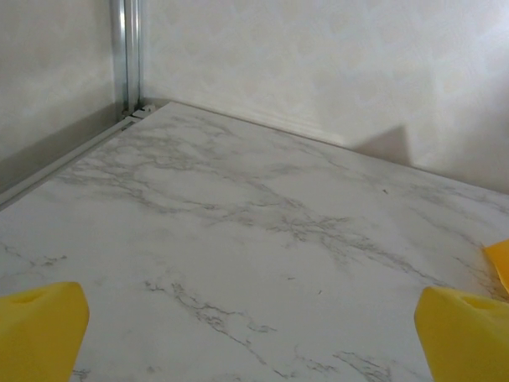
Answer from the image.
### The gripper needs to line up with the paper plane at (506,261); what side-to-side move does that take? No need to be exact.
right: 24 cm

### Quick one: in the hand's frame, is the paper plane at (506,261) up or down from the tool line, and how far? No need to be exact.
down: 13 cm

